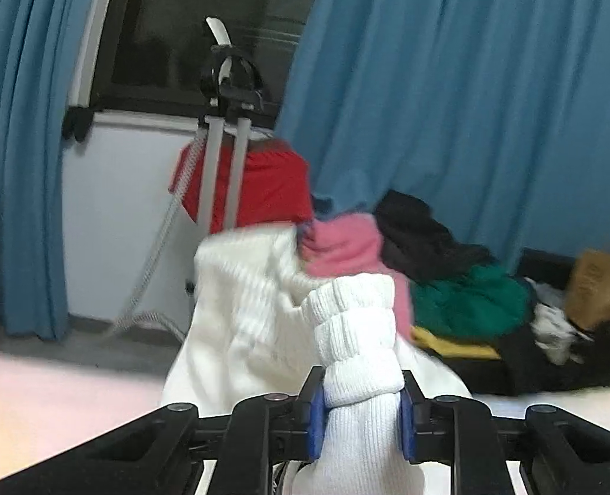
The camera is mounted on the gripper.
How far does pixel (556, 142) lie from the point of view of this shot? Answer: Pixel (556, 142) sits about 56.3 in away.
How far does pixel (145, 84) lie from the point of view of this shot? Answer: Pixel (145, 84) sits about 59.7 in away.
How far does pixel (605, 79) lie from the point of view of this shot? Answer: Pixel (605, 79) sits about 53.3 in away.
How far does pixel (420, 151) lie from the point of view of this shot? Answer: Pixel (420, 151) sits about 58.2 in away.
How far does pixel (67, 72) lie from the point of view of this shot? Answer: Pixel (67, 72) sits about 51.7 in away.
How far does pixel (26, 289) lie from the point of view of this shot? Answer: Pixel (26, 289) sits about 59.6 in away.
